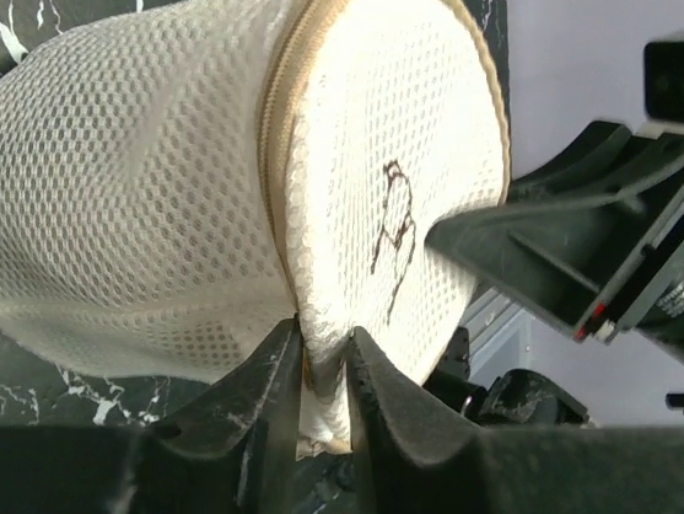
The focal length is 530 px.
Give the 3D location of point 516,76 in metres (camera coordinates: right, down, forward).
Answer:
(0.204, -0.211, 0.628)

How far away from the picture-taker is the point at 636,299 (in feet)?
0.776

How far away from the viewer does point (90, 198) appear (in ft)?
0.536

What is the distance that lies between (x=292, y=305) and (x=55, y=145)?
0.101 meters

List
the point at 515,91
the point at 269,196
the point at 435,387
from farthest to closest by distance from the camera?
the point at 515,91 → the point at 435,387 → the point at 269,196

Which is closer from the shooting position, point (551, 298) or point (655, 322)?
point (551, 298)

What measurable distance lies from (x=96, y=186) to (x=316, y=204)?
0.081 meters

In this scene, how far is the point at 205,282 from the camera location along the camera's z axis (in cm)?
14.3

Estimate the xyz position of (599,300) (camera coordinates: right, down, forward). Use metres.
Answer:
(0.113, 0.019, 0.234)

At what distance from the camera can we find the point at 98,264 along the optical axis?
165 mm

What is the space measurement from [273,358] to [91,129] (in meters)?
0.102

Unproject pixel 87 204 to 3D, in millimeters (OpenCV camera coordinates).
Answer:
(-79, -16, 164)

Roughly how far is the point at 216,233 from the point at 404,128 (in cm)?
7.1

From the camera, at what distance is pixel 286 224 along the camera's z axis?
0.120 metres

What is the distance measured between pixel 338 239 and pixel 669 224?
0.176 meters

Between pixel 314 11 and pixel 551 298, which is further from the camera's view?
pixel 551 298

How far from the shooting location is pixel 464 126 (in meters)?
0.205

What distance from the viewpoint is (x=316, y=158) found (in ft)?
0.395

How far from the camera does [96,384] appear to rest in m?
0.275

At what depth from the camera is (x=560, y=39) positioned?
1.931ft

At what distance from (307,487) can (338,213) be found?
0.354 metres

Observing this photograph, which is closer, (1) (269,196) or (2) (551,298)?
(1) (269,196)

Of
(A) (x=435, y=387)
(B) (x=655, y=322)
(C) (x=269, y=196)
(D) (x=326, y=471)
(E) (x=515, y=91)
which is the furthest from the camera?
(E) (x=515, y=91)
